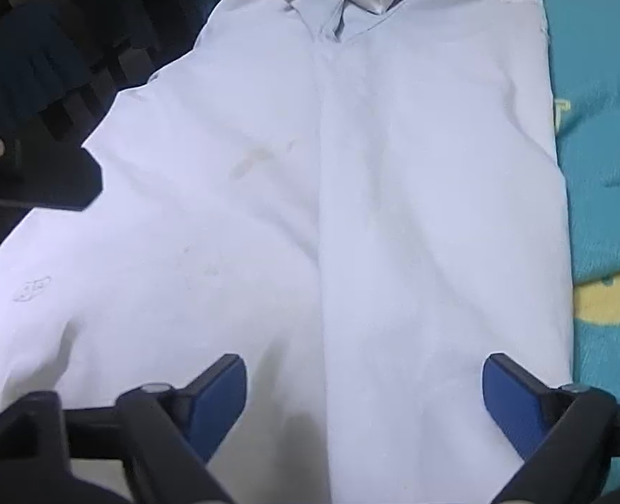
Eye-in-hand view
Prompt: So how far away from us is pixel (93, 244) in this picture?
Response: Its depth is about 30.6 cm.

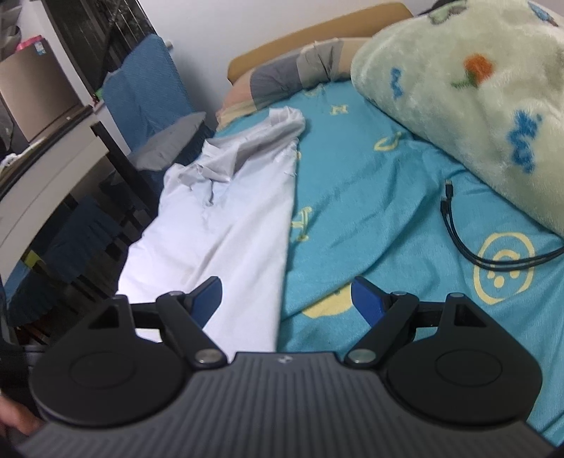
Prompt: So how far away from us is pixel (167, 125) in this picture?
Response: Its depth is about 120.4 cm.

